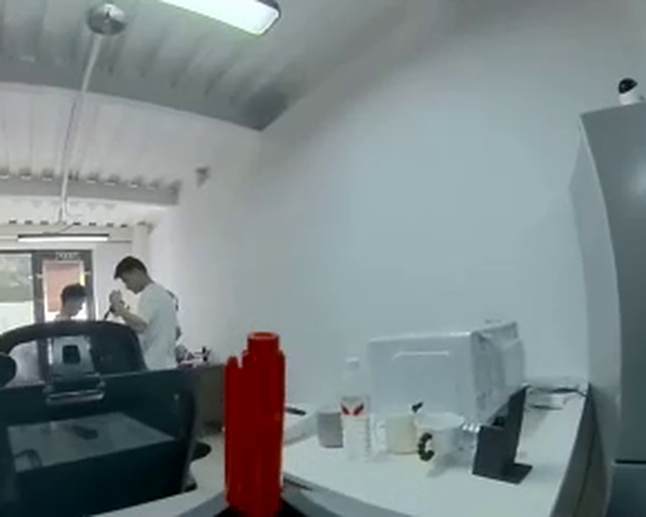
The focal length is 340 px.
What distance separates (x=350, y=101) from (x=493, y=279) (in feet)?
4.397

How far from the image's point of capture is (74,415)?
41.9 cm

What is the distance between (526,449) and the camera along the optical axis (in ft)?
1.971

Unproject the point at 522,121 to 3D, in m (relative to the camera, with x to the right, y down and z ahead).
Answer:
(0.854, -0.602, 1.368)

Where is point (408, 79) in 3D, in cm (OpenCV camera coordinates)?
(47.4, -96.9, 178.1)

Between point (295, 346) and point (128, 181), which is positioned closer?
point (295, 346)

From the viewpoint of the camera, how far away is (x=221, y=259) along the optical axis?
121.39 inches

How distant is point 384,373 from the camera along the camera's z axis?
86.5 cm

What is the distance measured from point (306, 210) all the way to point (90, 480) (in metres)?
2.025

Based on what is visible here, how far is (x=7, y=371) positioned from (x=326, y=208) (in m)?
2.026

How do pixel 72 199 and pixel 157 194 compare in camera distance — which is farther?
pixel 157 194

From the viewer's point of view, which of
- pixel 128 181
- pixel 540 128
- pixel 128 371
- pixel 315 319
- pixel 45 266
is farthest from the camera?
pixel 45 266

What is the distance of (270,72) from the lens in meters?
2.333

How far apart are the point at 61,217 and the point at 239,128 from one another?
2.520 meters

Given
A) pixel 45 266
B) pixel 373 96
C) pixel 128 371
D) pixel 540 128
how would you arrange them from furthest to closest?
pixel 45 266 → pixel 373 96 → pixel 540 128 → pixel 128 371

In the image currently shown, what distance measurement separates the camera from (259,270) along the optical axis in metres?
2.641

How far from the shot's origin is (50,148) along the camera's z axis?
8.091 feet

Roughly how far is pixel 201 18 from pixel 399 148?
135.8 centimetres

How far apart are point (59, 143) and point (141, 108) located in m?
1.106

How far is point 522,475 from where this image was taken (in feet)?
1.601

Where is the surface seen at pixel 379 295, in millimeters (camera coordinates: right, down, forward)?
(311, 195, 1838)

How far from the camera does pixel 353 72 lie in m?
2.065

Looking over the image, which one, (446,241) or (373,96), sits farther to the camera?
(373,96)
